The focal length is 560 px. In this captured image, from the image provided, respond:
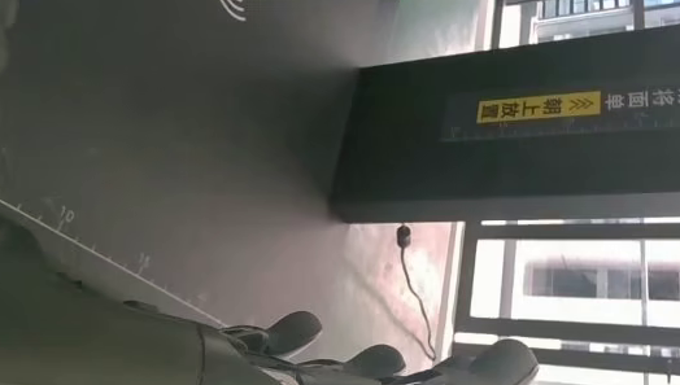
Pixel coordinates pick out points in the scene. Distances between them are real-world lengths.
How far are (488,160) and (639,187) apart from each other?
10.1cm

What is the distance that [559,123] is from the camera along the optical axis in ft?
1.24

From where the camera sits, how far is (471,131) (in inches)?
16.08

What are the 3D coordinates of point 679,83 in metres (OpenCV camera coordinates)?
(0.223, -0.072, 0.353)

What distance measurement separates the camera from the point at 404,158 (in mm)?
425

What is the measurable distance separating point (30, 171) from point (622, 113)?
34.0 centimetres

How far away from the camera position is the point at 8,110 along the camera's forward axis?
0.727 ft

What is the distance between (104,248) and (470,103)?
0.28 metres

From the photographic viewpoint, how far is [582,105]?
14.87 inches

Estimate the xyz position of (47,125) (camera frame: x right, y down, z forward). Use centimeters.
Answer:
(-11.8, -2.7, 23.5)

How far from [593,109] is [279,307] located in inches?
9.95

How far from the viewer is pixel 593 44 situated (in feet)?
1.31

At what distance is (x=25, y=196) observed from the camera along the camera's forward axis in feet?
0.74

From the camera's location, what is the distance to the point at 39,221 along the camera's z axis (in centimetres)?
23.1

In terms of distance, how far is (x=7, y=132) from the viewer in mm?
221

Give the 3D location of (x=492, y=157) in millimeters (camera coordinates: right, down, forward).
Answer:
(109, -25, 391)
